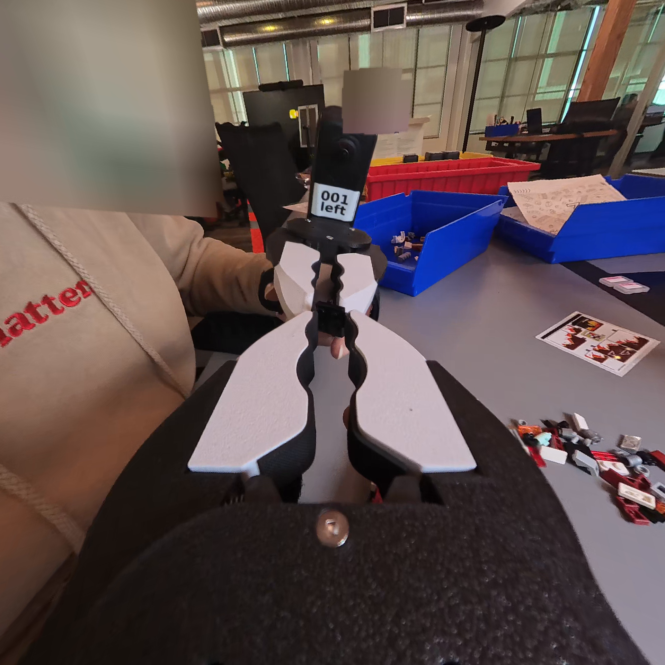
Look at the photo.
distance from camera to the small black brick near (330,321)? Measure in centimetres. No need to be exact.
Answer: 14 cm
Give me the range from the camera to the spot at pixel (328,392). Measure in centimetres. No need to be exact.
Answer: 29 cm
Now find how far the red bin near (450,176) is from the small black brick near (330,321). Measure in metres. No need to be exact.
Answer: 0.72 m
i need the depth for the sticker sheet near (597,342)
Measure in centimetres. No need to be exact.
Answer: 32 cm
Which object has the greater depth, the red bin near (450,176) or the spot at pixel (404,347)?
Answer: the red bin near (450,176)
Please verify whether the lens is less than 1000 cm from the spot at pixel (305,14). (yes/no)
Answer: yes
